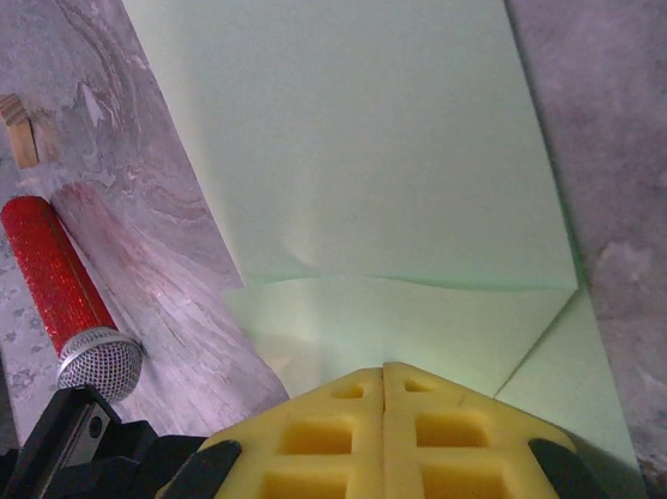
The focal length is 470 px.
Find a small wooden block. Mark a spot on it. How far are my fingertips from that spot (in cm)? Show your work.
Where the fingertips would meet: pixel (385, 389), depth ~ 9.3 cm
Small wooden block: pixel (10, 109), depth ~ 34.4 cm
Forward = object depth - fingertip depth = 34.4 - 9.3 = 25.1 cm
Right of the fingertips ~ -27.6 cm
Down from the fingertips ~ -11.2 cm
Straight-line distance = sqrt(forward**2 + right**2 + down**2) = sqrt(25.1**2 + (-27.6)**2 + (-11.2)**2) = 39.0 cm
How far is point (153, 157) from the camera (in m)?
0.16
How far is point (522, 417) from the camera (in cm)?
6.9
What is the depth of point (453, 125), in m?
0.06
